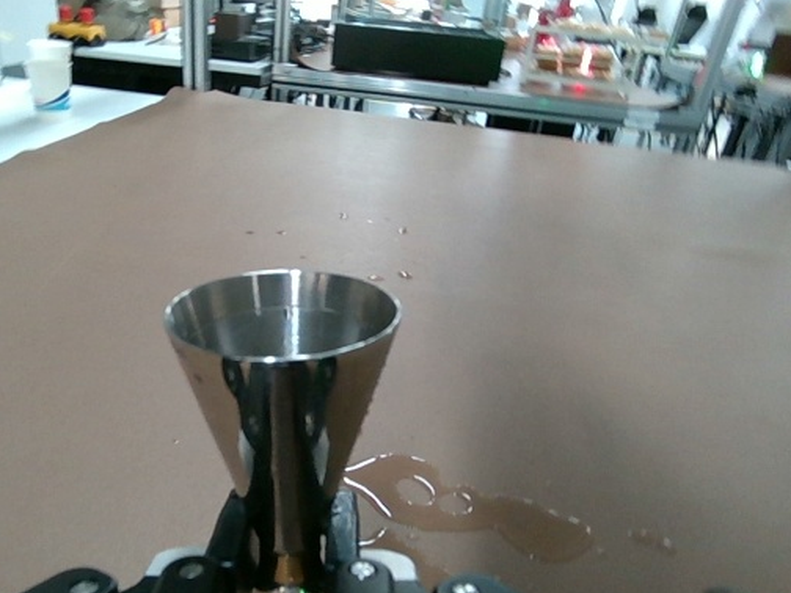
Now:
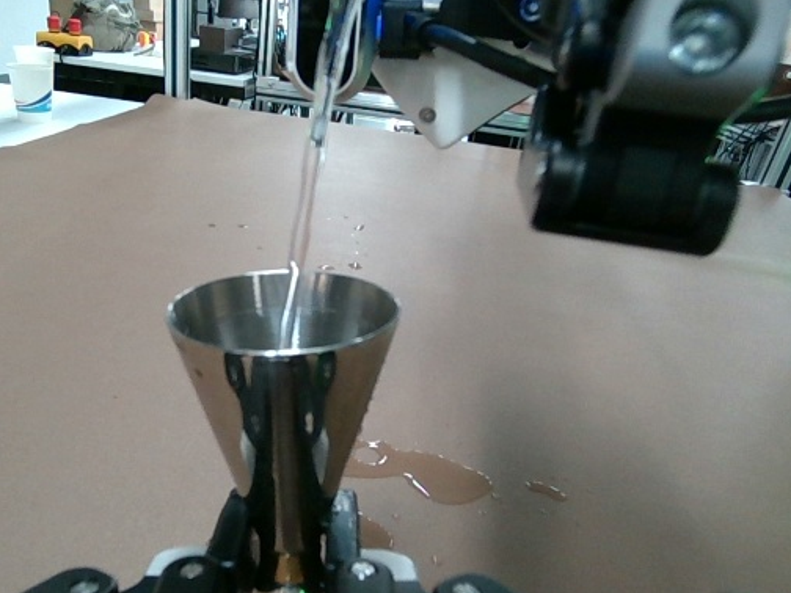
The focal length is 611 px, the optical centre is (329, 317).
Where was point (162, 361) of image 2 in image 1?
hidden
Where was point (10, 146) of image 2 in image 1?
[31, 150]
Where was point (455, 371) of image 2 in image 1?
[525, 396]
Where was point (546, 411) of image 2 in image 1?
[629, 442]
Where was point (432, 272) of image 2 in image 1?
[483, 279]
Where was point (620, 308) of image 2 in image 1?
[686, 316]
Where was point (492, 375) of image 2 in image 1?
[564, 400]
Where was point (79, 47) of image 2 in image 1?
[91, 38]
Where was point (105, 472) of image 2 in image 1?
[169, 532]
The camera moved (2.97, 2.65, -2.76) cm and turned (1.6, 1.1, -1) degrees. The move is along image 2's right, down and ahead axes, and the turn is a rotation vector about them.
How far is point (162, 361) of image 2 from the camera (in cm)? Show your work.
Same point in image 1: hidden, so can't triangulate
Depth by eye ≈ 38.3 cm
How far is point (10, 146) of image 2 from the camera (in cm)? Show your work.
Same point in image 1: (31, 150)
Lens distortion: small
With the camera's turn undone = (31, 150) rotated by (-1.6, -1.1, 1) degrees = (21, 161)
Parallax in y = 161 - 146 = 15 px
Pixels from centre = 161 - 317 = -156 px
Depth = (focal length * move down - pixels from centre * move ahead) / parallax = (611 * 2.65 - (-156) * (-2.76)) / 15 = (1619.15 - 430.56) / 15 = 1188.59 / 15 = 79.2 cm
